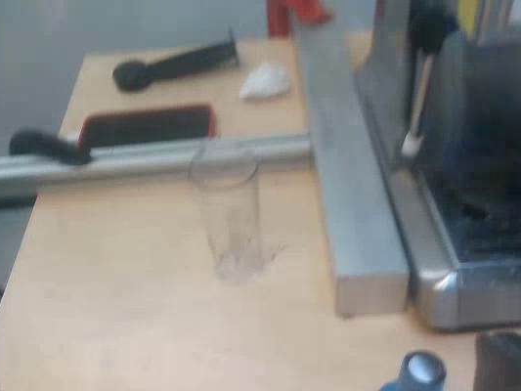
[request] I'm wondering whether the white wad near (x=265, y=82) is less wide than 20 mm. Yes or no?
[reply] No.
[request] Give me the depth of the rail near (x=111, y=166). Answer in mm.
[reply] 588 mm.
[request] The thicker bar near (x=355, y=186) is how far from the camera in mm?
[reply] 490 mm.
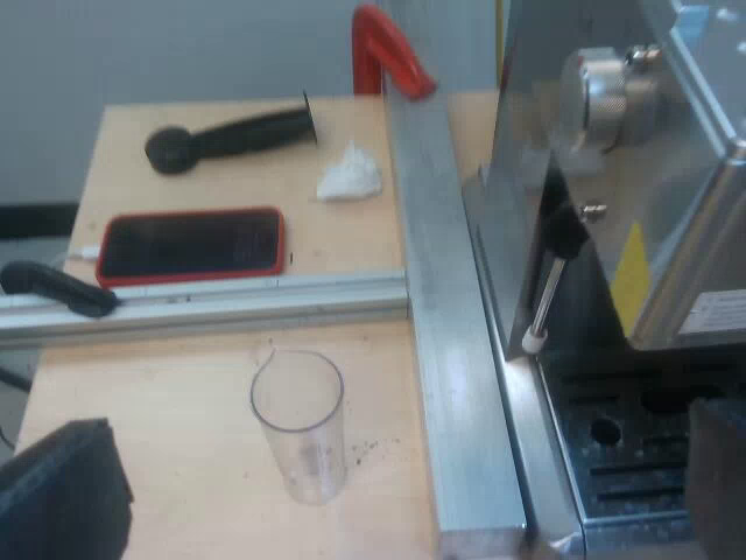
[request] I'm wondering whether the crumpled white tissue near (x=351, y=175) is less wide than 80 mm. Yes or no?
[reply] Yes.
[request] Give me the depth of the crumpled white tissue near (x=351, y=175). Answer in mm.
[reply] 619 mm.
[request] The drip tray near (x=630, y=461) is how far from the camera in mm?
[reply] 425 mm.
